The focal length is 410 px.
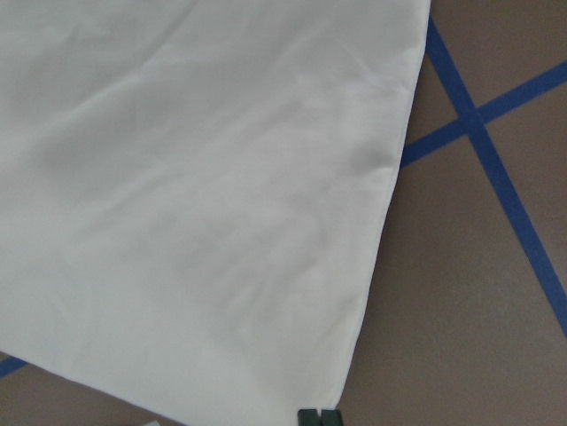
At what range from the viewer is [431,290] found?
24.5 cm

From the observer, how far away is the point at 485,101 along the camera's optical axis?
224mm

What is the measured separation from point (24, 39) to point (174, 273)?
168mm

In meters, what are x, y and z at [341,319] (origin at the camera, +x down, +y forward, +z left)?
(0.063, 0.237, -0.033)

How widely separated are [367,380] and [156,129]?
7.92 inches

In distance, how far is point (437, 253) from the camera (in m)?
0.241

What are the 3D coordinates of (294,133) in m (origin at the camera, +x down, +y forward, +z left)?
(-0.044, 0.233, -0.006)

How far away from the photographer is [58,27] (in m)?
0.243

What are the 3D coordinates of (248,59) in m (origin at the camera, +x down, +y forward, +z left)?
(-0.085, 0.231, 0.020)

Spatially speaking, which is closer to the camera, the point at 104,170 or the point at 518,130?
the point at 518,130

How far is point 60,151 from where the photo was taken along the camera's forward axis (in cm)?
25.2

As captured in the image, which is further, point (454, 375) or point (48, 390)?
point (48, 390)

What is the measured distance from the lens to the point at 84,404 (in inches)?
11.03

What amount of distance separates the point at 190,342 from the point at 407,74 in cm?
20.3

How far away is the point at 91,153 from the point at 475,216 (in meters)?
0.230

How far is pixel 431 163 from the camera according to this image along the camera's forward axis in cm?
23.3

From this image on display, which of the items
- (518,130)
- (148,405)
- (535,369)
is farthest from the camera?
(148,405)

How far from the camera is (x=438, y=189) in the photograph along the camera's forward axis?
23.5cm

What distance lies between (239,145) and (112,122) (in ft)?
0.262

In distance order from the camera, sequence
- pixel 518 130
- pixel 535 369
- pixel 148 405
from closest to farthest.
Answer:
pixel 518 130 < pixel 535 369 < pixel 148 405

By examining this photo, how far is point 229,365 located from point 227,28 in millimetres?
200

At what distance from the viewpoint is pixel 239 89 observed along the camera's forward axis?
0.233 m

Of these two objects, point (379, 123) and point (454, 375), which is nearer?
point (379, 123)
